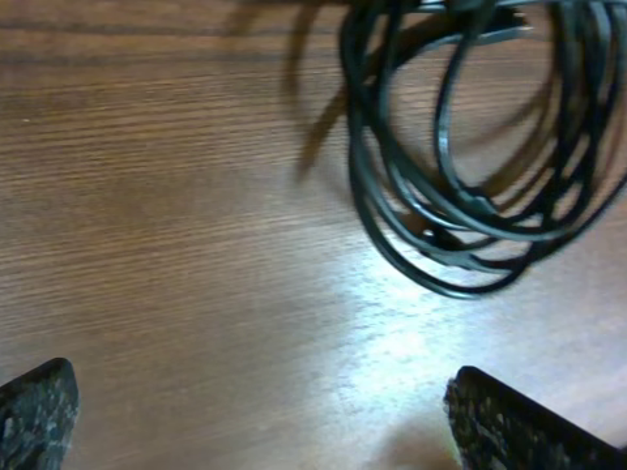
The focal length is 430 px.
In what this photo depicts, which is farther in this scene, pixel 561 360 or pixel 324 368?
pixel 561 360

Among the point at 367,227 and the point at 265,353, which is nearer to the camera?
the point at 367,227

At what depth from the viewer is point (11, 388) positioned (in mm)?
70

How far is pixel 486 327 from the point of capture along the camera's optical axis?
0.849 feet

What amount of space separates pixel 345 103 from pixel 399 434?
19.6 cm

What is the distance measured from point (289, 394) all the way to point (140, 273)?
10.1 cm

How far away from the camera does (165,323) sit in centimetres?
17.7

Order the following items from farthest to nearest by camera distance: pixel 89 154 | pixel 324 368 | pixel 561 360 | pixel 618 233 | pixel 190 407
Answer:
pixel 561 360, pixel 618 233, pixel 324 368, pixel 190 407, pixel 89 154

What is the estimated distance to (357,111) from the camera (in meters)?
0.170

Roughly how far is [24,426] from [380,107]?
152 millimetres

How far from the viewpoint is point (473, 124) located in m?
0.208

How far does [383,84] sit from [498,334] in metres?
0.174

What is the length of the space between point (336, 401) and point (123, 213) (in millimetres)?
150

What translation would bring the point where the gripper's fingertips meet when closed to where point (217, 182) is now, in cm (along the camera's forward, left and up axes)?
(7.3, 2.9, 5.5)

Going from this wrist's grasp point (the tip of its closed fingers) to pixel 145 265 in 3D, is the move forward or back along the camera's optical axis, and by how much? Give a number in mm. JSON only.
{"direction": "forward", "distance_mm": 72}

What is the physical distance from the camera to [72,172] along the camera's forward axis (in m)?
0.145

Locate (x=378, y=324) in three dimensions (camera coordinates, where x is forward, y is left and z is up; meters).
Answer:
(0.225, -0.033, -0.047)

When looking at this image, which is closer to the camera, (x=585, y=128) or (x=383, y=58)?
(x=383, y=58)

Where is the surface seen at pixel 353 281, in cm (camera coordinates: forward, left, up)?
(21.0, -1.9, -2.3)

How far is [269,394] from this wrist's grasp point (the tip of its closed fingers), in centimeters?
12.7

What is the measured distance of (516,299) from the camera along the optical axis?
261 millimetres

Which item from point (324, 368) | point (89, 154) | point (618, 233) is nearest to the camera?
point (89, 154)

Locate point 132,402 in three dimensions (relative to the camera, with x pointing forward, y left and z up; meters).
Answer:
(0.183, 0.081, -0.076)

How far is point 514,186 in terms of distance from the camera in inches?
9.06

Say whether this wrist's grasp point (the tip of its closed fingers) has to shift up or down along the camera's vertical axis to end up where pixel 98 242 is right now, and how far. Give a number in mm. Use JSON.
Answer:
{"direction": "up", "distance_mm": 31}

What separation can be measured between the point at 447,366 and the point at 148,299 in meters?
0.177

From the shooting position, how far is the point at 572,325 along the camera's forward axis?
0.955ft
